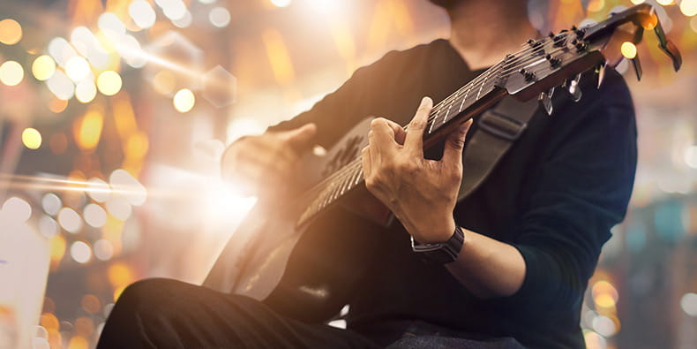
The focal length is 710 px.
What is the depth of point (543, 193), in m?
1.169
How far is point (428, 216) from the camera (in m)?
1.000
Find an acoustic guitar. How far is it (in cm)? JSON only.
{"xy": [341, 187], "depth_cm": 119.1}
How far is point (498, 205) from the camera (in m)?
1.206
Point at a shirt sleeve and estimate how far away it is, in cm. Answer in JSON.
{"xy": [578, 199], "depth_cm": 113.9}
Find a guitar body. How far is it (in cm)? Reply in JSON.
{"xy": [304, 243], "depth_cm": 126.0}
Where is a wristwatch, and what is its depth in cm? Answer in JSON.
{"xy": [441, 248], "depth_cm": 100.4}
